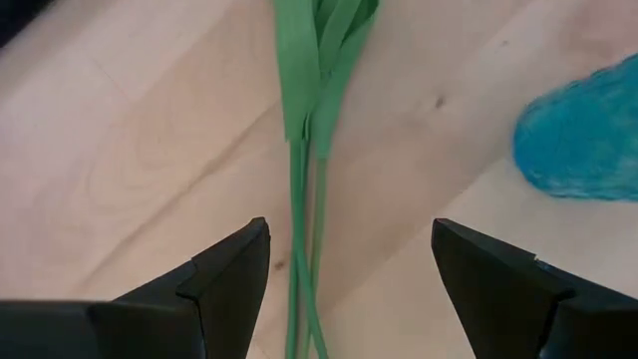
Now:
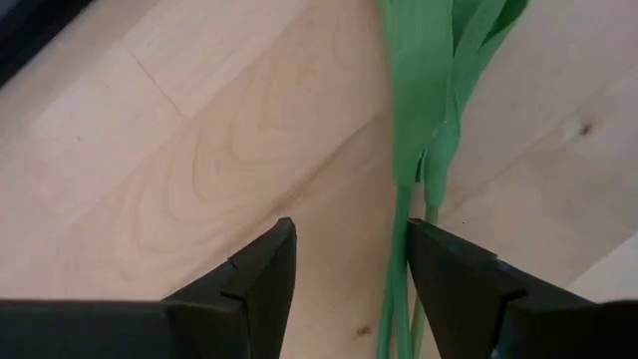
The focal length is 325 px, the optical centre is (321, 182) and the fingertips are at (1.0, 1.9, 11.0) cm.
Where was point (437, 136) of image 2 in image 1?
[317, 103]
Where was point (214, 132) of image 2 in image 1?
[154, 112]
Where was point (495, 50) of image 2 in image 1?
[364, 43]
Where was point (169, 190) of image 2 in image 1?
[119, 161]
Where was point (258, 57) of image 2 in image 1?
[188, 52]
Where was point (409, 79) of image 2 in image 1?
[289, 62]
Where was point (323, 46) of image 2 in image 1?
[239, 43]
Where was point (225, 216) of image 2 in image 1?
[165, 180]
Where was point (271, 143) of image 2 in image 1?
[200, 120]
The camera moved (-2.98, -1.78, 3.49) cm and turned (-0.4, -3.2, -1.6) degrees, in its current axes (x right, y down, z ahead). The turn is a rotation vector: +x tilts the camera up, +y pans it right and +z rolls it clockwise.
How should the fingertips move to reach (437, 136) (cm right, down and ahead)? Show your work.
Same point in image 1: (317, 103)
Lens distortion: small
Without the rotation = (317, 103) rotated by (0.4, 3.2, 1.6) degrees = (337, 101)
Disparity in x = 337 − 437 = -100 px
Pixels from centre = 337 − 321 = 16 px
Depth = (focal length × move right − pixels from centre × move ahead) ÷ disparity = (325 × (-2.98) − 16 × 3.49) ÷ (-100) = (-968.5 − 55.84) ÷ (-100) = -1024.34 ÷ (-100) = 10.2 cm
Right of the camera = (x − centre x) × depth ÷ focal length = (437 − 321) × 10.2 ÷ 325 = 3.6 cm
Down from the camera = (y − centre y) × depth ÷ focal length = (136 − 182) × 10.2 ÷ 325 = -1.4 cm
Offset = (right, down, depth) − fingertips = (3.6, -1.4, 10.2) − (1.0, 1.9, 11.0) = (2.6, -3.3, -0.8) cm
Between the fingers? no
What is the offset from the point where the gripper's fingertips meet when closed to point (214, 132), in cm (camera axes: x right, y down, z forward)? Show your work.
Same point in image 1: (154, 112)
Lens distortion: small
Without the rotation = (154, 112) rotated by (0.4, 3.2, 1.6) degrees = (178, 107)
Disparity in x = 178 − 214 = -36 px
Pixels from centre = 178 − 321 = -143 px
Depth = (focal length × move right − pixels from centre × move ahead) ÷ disparity = (325 × (-2.98) − (-143) × 3.49) ÷ (-36) = (-968.5 − (-499.07)) ÷ (-36) = -469.43 ÷ (-36) = 13.0 cm
Right of the camera = (x − centre x) × depth ÷ focal length = (214 − 321) × 13.0 ÷ 325 = -4.3 cm
Down from the camera = (y − centre y) × depth ÷ focal length = (132 − 182) × 13.0 ÷ 325 = -2.0 cm
Offset = (right, down, depth) − fingertips = (-4.3, -2.0, 13.0) − (1.0, 1.9, 11.0) = (-5.3, -3.9, 2.0) cm
Between the fingers? no
